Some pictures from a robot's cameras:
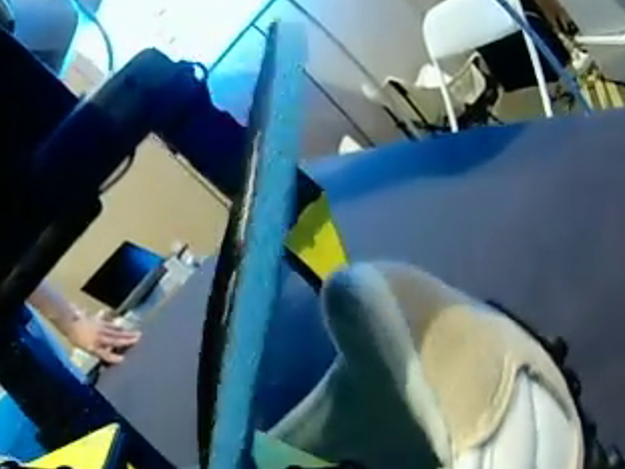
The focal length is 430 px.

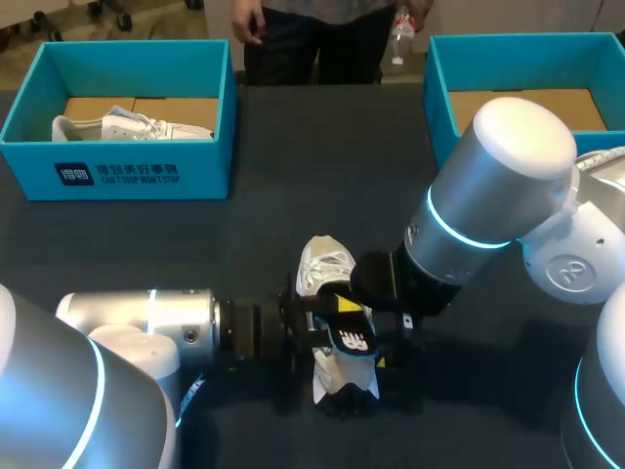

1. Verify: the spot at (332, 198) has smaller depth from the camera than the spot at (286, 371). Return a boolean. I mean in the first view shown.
False
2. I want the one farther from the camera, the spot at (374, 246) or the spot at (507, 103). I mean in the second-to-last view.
The spot at (507, 103)
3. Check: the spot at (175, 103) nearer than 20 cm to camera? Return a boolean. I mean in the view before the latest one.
True
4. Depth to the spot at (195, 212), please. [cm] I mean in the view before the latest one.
215.3 cm
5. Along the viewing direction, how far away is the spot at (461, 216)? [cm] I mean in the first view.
31.7 cm
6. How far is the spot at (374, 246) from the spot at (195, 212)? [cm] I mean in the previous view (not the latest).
188.8 cm
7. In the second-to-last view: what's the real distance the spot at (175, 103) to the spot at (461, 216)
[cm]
24.7 cm
